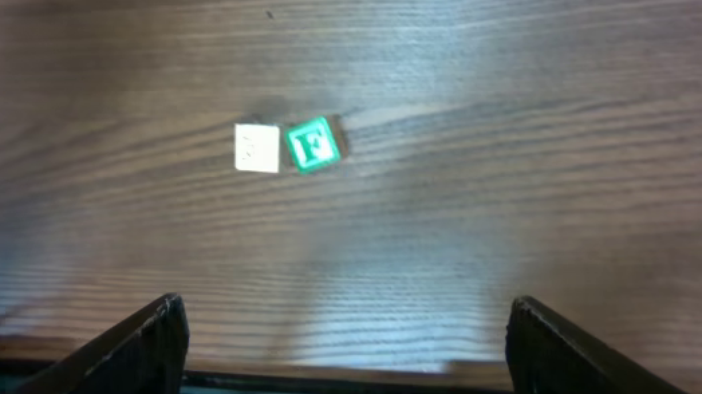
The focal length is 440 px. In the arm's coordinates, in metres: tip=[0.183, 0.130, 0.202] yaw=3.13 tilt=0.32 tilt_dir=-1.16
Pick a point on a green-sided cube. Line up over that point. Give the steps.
Green-sided cube: at (311, 141)
Where the gripper would land: (387, 167)
Offset right in the picture ≈ -0.048 m
Offset up in the picture ≈ 0.020 m
Picture right, in the arm's axes = (cos(yaw), sin(yaw)) = (cos(3.13), sin(3.13)) = (-1.000, 0.012)
Picture up, in the arm's axes = (-sin(yaw), cos(yaw)) = (-0.012, -1.000)
Move = offset right × picture right + offset up × picture up = -0.048 × (-1.000, 0.012) + 0.020 × (-0.012, -1.000) = (0.048, -0.021) m
Target = tip + move = (0.183, 0.130) + (0.048, -0.021) = (0.231, 0.109) m
Length of the move = √(0.048² + (-0.021)²) = 0.052 m
Lined up before the move (within 0.02 m)? 0.052 ≥ 0.02, so no
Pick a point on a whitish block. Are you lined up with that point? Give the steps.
Whitish block: at (257, 138)
Where the gripper would land: (387, 167)
Offset right in the picture ≈ -0.084 m
Offset up in the picture ≈ 0.021 m
Picture right, in the arm's axes = (cos(yaw), sin(yaw)) = (cos(3.13), sin(3.13)) = (-1.000, 0.012)
Picture up, in the arm's axes = (-sin(yaw), cos(yaw)) = (-0.012, -1.000)
Move = offset right × picture right + offset up × picture up = -0.084 × (-1.000, 0.012) + 0.021 × (-0.012, -1.000) = (0.084, -0.022) m
Target = tip + move = (0.183, 0.130) + (0.084, -0.022) = (0.267, 0.108) m
Length of the move = √(0.084² + (-0.022)²) = 0.087 m
Lined up (within 0.02 m)? 0.087 ≥ 0.02, so no
